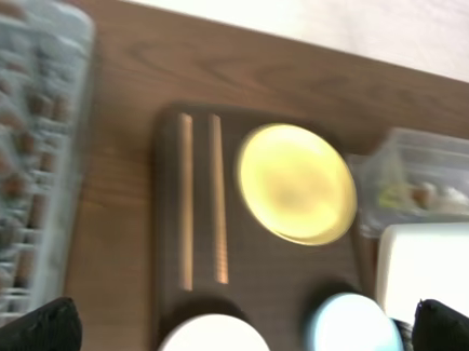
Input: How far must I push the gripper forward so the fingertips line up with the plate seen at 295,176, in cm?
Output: Depth-wise, along the approach, the plate seen at 295,176 lies in front of the fingers by 41.1 cm.
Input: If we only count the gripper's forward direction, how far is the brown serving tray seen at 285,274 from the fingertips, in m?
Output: The fingertips would come level with the brown serving tray seen at 285,274 after a forward move of 0.296 m.
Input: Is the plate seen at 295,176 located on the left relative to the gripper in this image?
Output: no
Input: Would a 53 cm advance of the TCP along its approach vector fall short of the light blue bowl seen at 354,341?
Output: no
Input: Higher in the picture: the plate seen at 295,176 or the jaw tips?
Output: The plate seen at 295,176 is higher in the picture.
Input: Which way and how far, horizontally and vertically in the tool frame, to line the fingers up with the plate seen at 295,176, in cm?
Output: To center the plate seen at 295,176 on the tool axis, the gripper moves 7.7 cm right and 13.3 cm down.
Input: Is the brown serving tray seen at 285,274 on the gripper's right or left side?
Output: The brown serving tray seen at 285,274 is positioned to the gripper's right.
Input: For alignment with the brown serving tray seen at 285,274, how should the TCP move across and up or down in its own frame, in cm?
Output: Aligning the claw with the brown serving tray seen at 285,274 in the end effector's frame takes 5.6 cm right and 22.4 cm down.
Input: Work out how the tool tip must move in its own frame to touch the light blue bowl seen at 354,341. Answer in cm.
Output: The TCP reaches the light blue bowl seen at 354,341 after a tool-frame translation of 14.5 cm right, 29.8 cm down and 25.2 cm forward.
